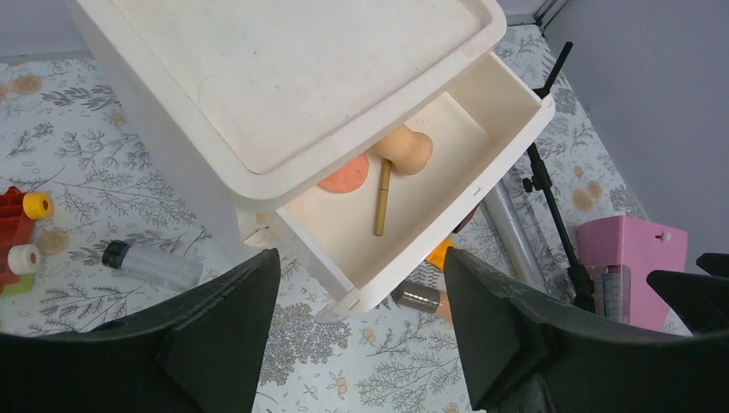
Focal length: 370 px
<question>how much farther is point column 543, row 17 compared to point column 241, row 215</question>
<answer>51.5 centimetres</answer>
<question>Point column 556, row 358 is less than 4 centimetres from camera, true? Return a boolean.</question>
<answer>false</answer>
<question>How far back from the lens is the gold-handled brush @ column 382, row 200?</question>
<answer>31.2 centimetres</answer>
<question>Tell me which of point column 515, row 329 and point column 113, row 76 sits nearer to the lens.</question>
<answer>point column 515, row 329</answer>
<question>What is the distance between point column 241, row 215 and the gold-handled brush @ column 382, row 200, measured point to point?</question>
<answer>12.0 centimetres</answer>
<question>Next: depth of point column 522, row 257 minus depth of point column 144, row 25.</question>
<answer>27.0 centimetres</answer>
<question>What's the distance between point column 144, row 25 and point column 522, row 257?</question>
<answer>47.7 centimetres</answer>
